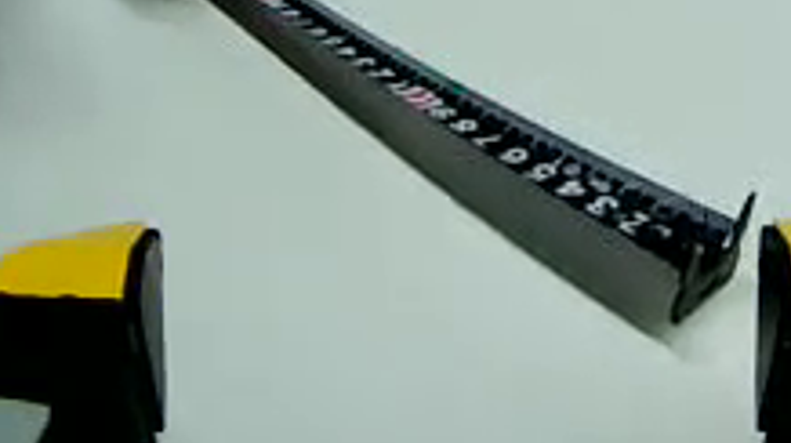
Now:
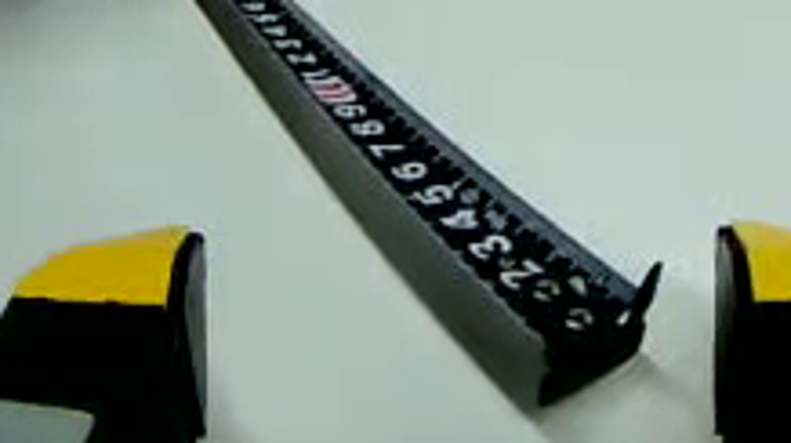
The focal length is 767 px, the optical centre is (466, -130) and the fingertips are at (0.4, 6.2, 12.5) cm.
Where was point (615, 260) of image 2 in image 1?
[711, 202]
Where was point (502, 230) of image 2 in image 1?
[608, 192]
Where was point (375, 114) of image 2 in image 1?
[466, 113]
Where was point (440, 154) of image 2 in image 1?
[536, 139]
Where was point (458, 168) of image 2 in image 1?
[556, 149]
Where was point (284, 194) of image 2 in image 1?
[386, 191]
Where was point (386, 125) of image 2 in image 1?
[479, 121]
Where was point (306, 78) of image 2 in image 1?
[392, 89]
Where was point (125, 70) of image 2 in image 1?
[180, 95]
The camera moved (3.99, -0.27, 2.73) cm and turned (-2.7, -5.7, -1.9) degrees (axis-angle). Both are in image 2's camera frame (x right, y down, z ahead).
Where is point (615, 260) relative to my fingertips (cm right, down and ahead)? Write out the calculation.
Match in image 1: (711, 202)
Lens distortion: noticeable, but triangulation still works here
Without the rotation = (711, 202) rotated by (2.7, 5.7, 1.9) degrees = (781, 180)
Shift in x = 781 - 615 = 166 px
Pixels from centre = 781 - 466 = 315 px
Depth = (focal length * move right - pixels from centre * move ahead) / shift = (767 * 3.99 - 315 * 2.73) / 166 = (3060.33 - 859.95) / 166 = 2200.38 / 166 = 13.3 cm
Right of the camera ≈ 2.9 cm
Down from the camera ≈ 7.6 cm
From the fingertips = (right, down, depth) - fingertips = (2.9, 7.6, 13.3) - (0.4, 6.2, 12.5) = (2.5, 1.4, 0.8) cm
Between the fingers? maybe
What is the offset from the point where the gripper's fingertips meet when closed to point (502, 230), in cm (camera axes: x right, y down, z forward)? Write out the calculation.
Match in image 1: (608, 192)
Lens distortion: noticeable, but triangulation still works here
Without the rotation = (608, 192) rotated by (2.7, 5.7, 1.9) degrees = (675, 163)
Shift in x = 675 - 502 = 173 px
Pixels from centre = 675 - 466 = 209 px
Depth = (focal length * move right - pixels from centre * move ahead) / shift = (767 * 3.99 - 209 * 2.73) / 173 = (3060.33 - 570.57) / 173 = 2489.76 / 173 = 14.4 cm
Right of the camera ≈ 0.7 cm
Down from the camera ≈ 7.3 cm
From the fingertips = (right, down, depth) - fingertips = (0.7, 7.3, 14.4) - (0.4, 6.2, 12.5) = (0.3, 1.1, 1.9) cm
Between the fingers? no
